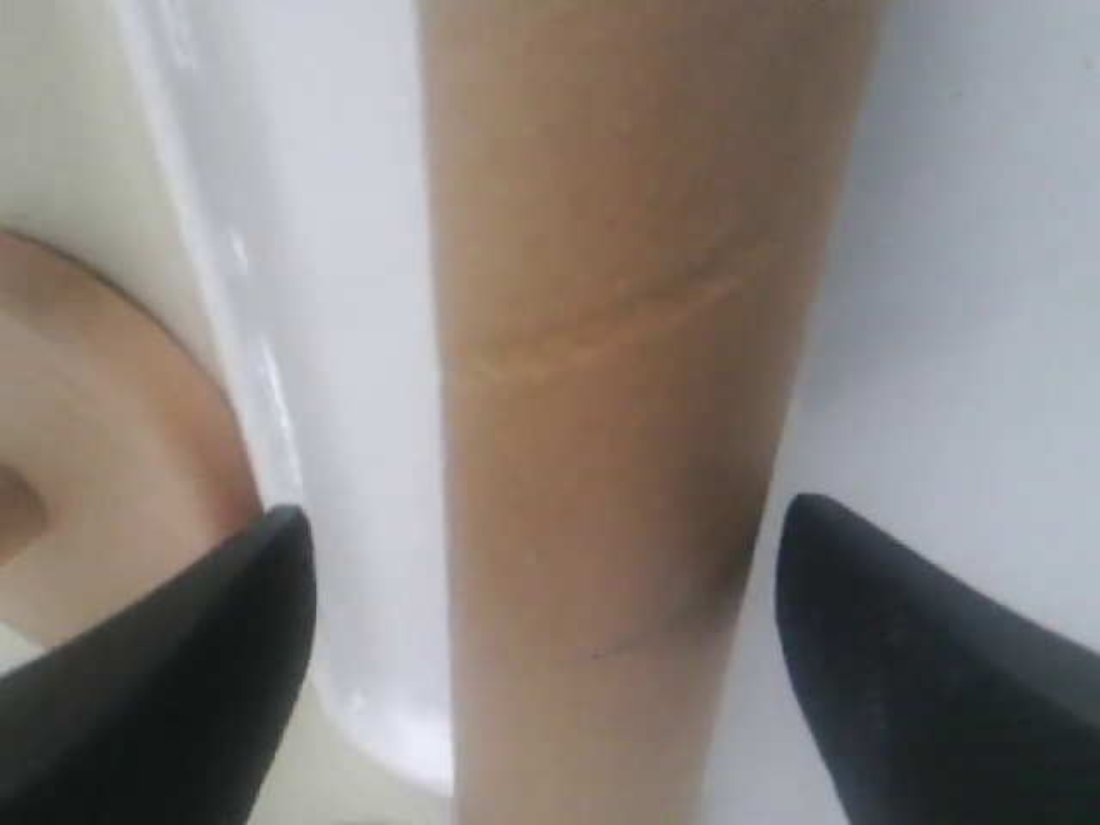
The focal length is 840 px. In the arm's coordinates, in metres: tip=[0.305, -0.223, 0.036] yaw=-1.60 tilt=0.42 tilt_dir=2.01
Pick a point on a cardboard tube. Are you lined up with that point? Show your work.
Cardboard tube: at (640, 153)
Spot straight below the gripper: (558, 599)
Offset right in the image ~ 0.008 m
Offset up in the image ~ 0.065 m
Image right, in the arm's axes = (cos(yaw), sin(yaw)) = (cos(-1.60), sin(-1.60)) = (-0.029, -1.000)
Image up, in the arm's axes = (-sin(yaw), cos(yaw)) = (1.000, -0.029)
Move = offset right * image right + offset up * image up = 0.008 * (-0.029, -1.000) + 0.065 * (1.000, -0.029) = (0.065, -0.010) m
Target = tip + move = (0.305, -0.223) + (0.065, -0.010) = (0.370, -0.233) m
Length of the move = sqrt(0.065**2 + (-0.010)**2) = 0.066 m
Lined up (within 0.02 m)? 0.066 >= 0.02, so no
